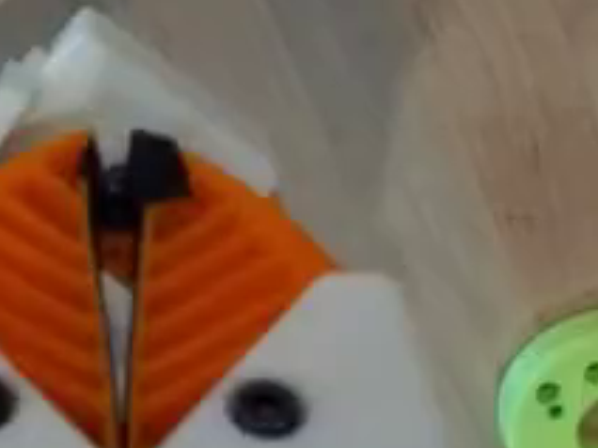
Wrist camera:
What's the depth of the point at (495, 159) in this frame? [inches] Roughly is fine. 16
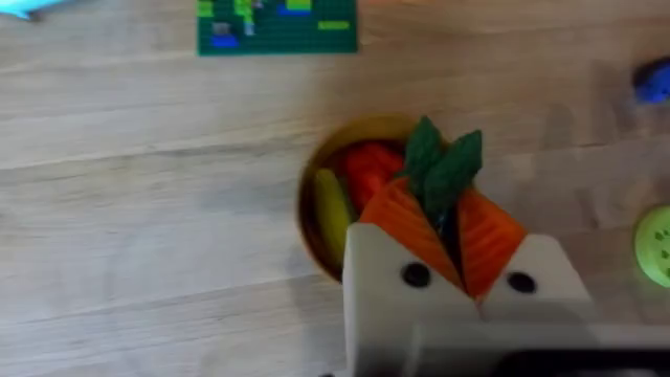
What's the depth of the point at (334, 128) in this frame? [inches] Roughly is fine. 16
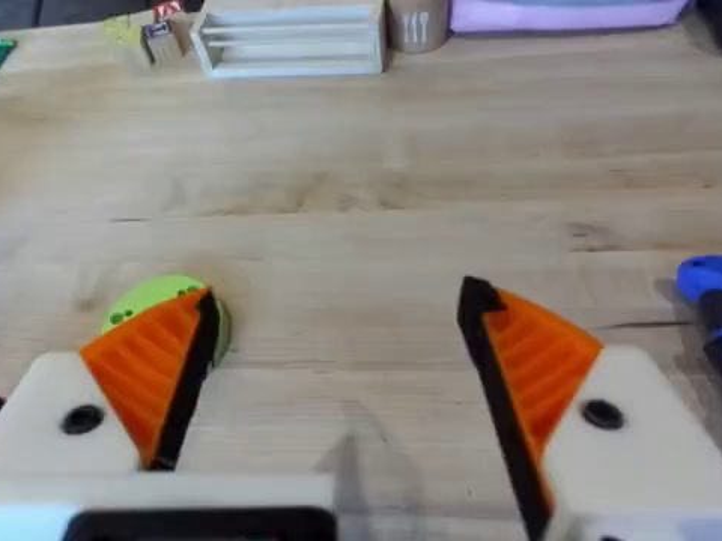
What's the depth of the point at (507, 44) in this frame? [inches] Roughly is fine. 22
